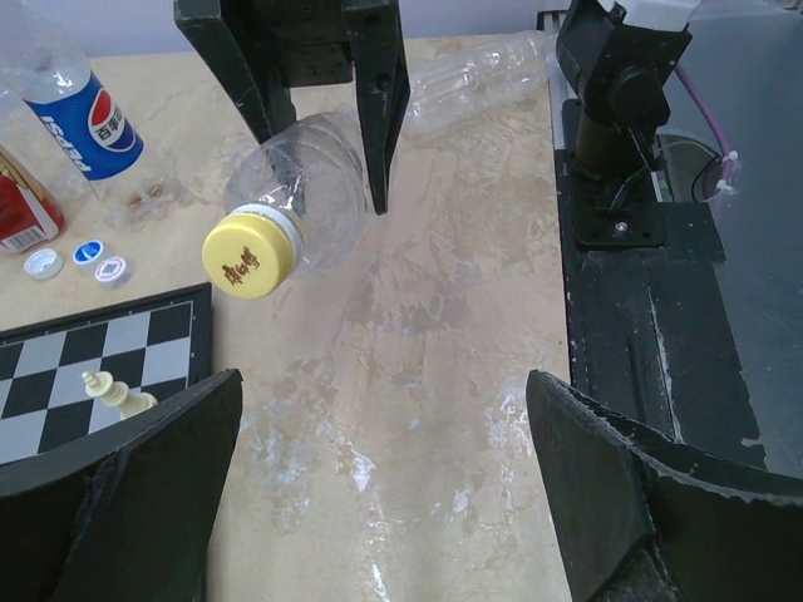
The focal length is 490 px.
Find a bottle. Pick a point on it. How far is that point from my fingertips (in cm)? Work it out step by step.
Where the fingertips would meet: pixel (382, 385), depth: about 14.8 cm
Bottle: pixel (43, 65), depth: about 36.4 cm
Ahead = object depth - fingertip depth = 36.4 - 14.8 = 21.6 cm
Right of the fingertips: about -26.7 cm
Down from the fingertips: about -20.4 cm
Distance = sqrt(ahead^2 + right^2 + down^2) = sqrt(21.6^2 + (-26.7)^2 + (-20.4)^2) = 39.9 cm
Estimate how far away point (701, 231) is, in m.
0.399
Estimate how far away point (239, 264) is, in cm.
16.9
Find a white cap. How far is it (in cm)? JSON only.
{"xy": [45, 262], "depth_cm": 46.8}
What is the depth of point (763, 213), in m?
0.402
